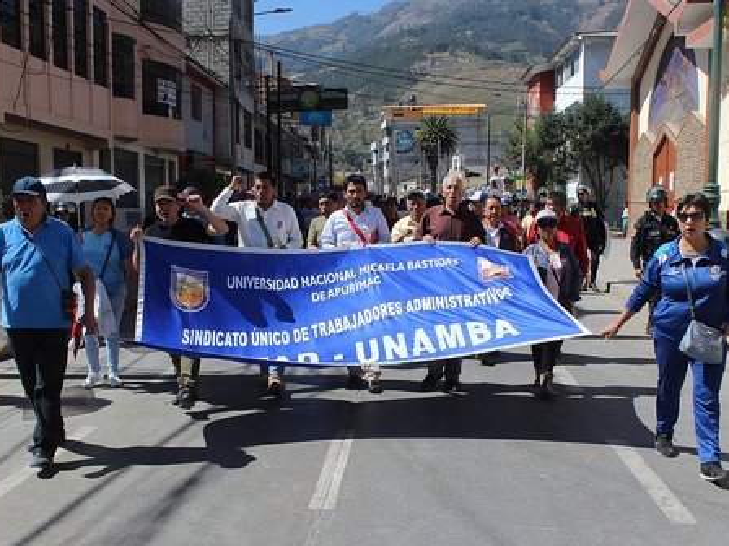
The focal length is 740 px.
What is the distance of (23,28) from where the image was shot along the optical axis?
711 inches

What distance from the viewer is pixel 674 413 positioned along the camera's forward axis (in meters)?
5.14

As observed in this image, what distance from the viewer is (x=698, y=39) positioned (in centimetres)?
2339

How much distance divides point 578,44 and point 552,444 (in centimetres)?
4881

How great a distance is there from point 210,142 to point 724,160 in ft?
76.0

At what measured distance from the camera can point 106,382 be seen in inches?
293

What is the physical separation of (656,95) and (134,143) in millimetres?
22024

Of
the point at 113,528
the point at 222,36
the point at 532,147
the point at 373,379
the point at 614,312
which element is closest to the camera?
the point at 113,528

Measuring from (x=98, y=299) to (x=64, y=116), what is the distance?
47.8 ft

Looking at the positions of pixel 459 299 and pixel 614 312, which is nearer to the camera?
pixel 459 299

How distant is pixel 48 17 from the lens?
19.1 m

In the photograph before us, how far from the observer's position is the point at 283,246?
279 inches

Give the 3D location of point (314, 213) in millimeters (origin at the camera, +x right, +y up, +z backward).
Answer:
(-1055, 1263, -15828)

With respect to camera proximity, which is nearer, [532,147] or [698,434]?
[698,434]

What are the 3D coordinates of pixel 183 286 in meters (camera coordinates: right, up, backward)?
(-1.46, -0.11, -5.98)

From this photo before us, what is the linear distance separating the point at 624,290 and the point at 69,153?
54.1 feet

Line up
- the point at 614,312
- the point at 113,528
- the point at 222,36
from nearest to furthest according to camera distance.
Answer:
1. the point at 113,528
2. the point at 614,312
3. the point at 222,36

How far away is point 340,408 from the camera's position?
645 cm

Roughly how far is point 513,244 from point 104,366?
15.4ft

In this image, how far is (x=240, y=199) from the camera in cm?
803

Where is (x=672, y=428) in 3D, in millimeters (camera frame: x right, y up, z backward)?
(2157, -1087, -5207)

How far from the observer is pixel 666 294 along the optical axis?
4.94 m
